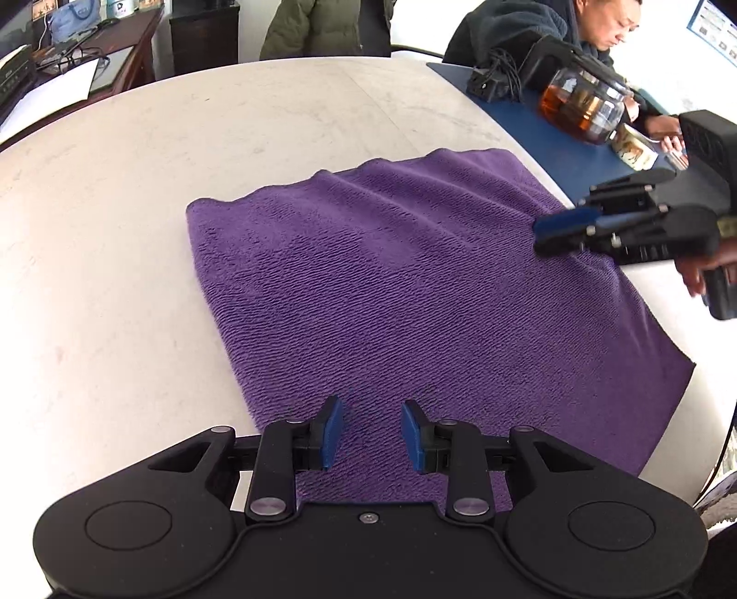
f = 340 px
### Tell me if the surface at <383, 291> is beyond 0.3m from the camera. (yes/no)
No.

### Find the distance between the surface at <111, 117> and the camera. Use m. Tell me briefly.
Looks like 0.27m.

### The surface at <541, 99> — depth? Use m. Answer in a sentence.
I'd estimate 0.43m.

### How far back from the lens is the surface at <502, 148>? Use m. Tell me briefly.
0.32m.

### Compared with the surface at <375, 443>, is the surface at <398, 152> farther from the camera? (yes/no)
Yes.

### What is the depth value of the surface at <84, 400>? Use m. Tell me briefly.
About 0.14m from the camera.

